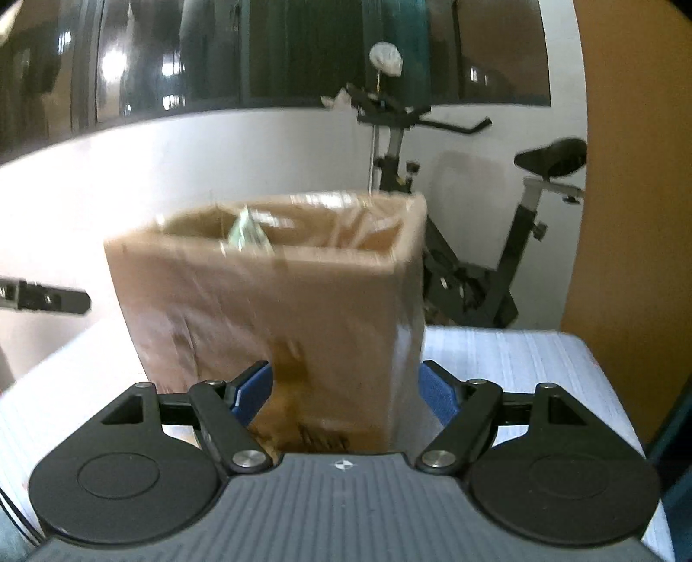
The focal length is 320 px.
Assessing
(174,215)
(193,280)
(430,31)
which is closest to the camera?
(193,280)

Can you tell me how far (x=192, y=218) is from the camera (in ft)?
1.216

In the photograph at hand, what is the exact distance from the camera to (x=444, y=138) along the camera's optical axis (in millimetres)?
1204

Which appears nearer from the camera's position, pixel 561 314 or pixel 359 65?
pixel 561 314

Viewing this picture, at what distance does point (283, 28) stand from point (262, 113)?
1.736ft

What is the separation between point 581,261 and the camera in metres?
0.447

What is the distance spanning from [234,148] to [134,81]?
56.1 centimetres

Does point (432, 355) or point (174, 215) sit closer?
point (174, 215)

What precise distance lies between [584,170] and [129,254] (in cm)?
108.0

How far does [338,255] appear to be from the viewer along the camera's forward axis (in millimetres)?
183

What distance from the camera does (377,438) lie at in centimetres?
22.8

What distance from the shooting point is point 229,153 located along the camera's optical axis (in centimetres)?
113.2

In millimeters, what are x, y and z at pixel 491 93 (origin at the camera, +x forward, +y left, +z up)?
(1048, -603, 797)

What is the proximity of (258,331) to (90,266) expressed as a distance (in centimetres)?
111.4

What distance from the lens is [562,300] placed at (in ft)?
3.111

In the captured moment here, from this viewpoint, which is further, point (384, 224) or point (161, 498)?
point (384, 224)

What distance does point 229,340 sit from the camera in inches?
9.11

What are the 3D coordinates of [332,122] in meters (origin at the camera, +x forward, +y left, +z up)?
(1.360, 0.055, 0.762)

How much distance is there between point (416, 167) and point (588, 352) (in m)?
0.868

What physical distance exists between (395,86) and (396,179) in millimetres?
684

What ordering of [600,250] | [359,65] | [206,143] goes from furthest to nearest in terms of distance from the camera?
1. [359,65]
2. [206,143]
3. [600,250]

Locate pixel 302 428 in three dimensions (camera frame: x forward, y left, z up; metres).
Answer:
(0.244, 0.034, -0.115)

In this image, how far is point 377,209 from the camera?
1.155ft
